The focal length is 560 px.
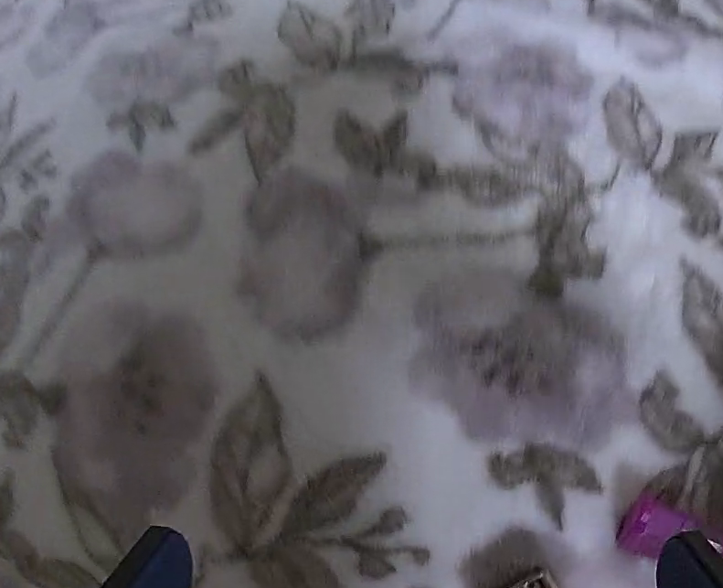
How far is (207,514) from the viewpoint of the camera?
15.8 cm

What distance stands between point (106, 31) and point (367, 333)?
0.224 m

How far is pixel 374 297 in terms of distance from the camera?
18.2 centimetres

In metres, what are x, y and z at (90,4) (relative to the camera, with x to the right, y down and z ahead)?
(-0.161, -0.174, 0.272)

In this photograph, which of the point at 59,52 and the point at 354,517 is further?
the point at 59,52

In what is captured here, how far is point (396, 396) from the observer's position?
0.169 m

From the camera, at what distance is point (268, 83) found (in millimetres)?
225

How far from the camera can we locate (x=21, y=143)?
23.0 cm

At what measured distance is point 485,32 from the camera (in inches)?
9.03

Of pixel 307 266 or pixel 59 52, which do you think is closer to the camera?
pixel 307 266

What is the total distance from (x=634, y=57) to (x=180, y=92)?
20.2cm

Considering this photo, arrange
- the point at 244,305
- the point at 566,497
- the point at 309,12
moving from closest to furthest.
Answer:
the point at 566,497 → the point at 244,305 → the point at 309,12

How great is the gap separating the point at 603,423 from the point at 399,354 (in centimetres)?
6.8

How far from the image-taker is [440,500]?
0.510 feet

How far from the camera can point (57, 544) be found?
0.156 m

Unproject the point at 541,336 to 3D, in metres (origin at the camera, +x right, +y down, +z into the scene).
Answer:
(0.058, 0.013, 0.173)

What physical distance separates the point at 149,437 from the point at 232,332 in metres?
0.044

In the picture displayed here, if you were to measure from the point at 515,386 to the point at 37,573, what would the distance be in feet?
0.572

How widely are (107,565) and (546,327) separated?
0.163 m

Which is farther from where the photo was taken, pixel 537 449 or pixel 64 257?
pixel 64 257

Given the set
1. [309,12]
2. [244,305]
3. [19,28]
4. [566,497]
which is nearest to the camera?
[566,497]

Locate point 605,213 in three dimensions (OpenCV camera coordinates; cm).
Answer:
(8.8, -3.1, 19.0)

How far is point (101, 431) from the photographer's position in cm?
17.1
